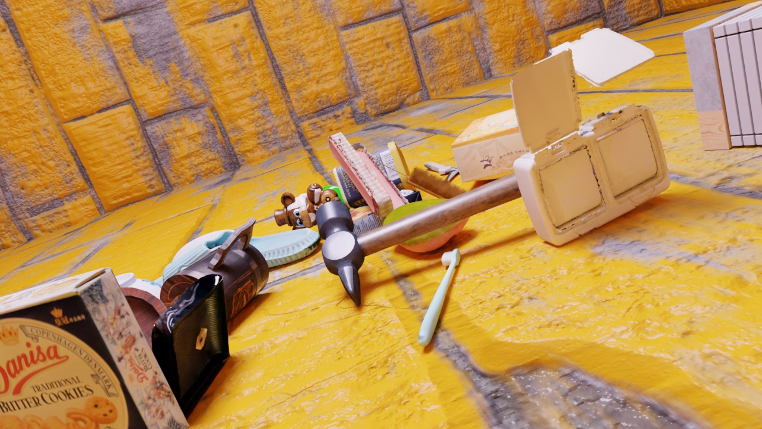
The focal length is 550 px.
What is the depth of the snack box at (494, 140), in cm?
86.8
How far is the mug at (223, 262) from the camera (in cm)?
63.4
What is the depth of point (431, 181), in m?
0.777
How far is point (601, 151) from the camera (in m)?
0.472
